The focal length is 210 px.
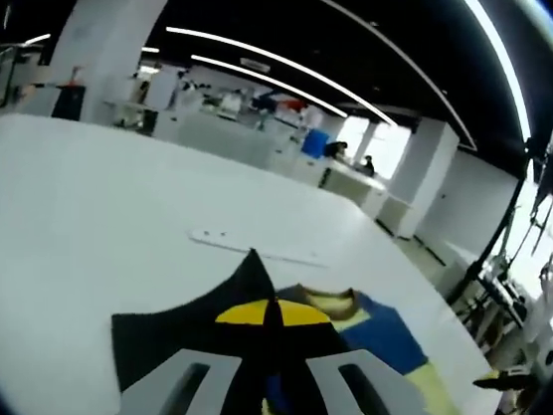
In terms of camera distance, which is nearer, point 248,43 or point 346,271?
point 346,271

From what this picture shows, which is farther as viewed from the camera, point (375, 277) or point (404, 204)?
point (404, 204)

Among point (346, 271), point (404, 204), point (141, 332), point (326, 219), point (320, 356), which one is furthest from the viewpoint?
point (404, 204)

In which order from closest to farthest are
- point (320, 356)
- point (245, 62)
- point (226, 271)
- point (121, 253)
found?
point (320, 356), point (121, 253), point (226, 271), point (245, 62)

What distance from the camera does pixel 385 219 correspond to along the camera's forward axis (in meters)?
3.999

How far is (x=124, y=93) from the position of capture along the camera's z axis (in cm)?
162.2

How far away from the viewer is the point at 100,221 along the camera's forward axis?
26.6 centimetres

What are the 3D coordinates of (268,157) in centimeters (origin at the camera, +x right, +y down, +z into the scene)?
(-4.1, -24.4, 102.1)

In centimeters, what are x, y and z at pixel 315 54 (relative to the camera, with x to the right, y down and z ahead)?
(90.5, -346.1, 381.1)

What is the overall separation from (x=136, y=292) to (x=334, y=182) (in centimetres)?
357.4

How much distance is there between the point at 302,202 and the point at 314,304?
0.480 metres

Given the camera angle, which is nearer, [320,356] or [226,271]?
[320,356]

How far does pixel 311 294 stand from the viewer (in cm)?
33.4

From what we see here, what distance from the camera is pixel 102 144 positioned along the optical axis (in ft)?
1.746

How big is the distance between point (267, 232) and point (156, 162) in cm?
41.6

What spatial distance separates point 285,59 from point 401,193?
4.113 meters

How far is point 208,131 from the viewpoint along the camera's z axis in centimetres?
90.2

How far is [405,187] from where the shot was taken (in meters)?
3.864

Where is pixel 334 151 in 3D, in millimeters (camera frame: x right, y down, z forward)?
(1207, -1157, 4178)

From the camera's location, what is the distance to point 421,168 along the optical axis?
11.632ft

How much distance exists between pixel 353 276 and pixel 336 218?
1.095 feet

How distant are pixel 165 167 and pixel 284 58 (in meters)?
5.135

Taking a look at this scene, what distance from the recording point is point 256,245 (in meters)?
0.405
